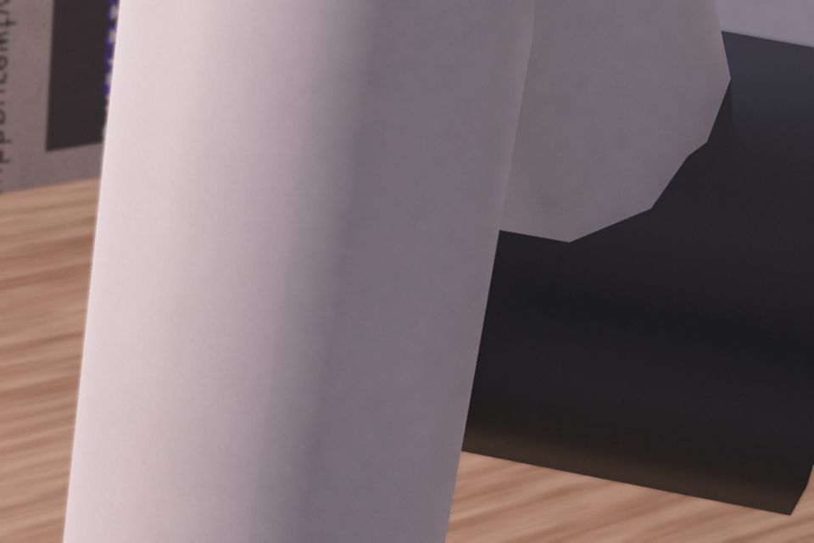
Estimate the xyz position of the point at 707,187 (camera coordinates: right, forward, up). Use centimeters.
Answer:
(5.4, 41.3, 1.5)

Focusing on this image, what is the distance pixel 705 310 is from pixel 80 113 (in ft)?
3.38

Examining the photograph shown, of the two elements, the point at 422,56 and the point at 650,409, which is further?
the point at 650,409

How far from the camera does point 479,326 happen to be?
15.84 inches

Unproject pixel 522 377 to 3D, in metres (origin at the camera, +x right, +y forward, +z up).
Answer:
(0.021, 0.424, -0.020)

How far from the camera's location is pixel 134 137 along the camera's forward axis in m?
0.38

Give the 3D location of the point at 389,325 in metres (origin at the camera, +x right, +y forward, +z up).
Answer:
(-0.003, 0.381, -0.009)

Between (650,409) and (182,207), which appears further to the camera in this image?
(650,409)

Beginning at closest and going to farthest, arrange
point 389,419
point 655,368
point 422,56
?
point 422,56 < point 389,419 < point 655,368

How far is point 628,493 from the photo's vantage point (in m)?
1.20

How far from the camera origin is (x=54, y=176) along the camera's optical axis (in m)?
1.42

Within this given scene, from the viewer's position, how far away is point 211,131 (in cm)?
36.7

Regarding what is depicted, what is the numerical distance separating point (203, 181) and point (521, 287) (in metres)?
0.07

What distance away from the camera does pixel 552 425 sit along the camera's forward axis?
430mm

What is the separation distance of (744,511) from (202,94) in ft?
2.88

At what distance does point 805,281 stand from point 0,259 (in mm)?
975

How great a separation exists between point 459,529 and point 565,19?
791 millimetres

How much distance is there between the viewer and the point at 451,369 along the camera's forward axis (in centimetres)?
39.7

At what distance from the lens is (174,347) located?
382 millimetres

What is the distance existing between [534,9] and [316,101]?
44 mm

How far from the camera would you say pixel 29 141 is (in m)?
1.40

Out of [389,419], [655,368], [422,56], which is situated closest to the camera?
[422,56]

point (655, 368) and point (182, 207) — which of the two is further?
point (655, 368)
